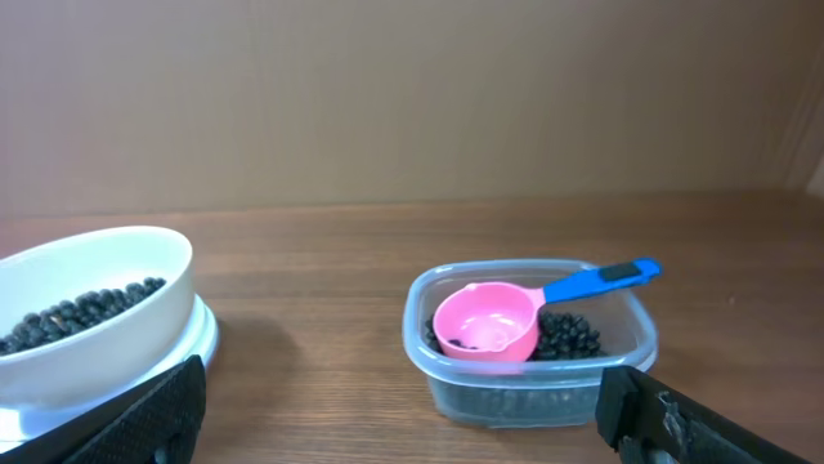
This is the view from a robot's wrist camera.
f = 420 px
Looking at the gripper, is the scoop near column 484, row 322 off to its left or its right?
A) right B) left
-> A
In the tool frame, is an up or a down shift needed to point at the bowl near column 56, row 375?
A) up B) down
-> B
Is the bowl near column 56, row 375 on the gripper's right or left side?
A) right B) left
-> B
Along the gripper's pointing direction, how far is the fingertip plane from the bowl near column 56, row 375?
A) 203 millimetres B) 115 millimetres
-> B
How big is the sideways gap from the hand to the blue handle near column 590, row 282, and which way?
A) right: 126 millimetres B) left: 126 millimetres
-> A
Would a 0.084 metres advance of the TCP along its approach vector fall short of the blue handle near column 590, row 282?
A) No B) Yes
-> B
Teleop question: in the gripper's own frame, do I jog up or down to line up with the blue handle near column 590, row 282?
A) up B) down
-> B
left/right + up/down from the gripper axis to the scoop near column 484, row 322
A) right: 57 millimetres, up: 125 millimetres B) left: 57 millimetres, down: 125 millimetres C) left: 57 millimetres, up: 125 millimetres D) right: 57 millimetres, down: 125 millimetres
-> D
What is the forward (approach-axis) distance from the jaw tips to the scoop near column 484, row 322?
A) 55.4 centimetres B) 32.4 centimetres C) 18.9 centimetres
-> C
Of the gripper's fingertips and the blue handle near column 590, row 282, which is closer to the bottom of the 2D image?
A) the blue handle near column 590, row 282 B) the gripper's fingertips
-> B
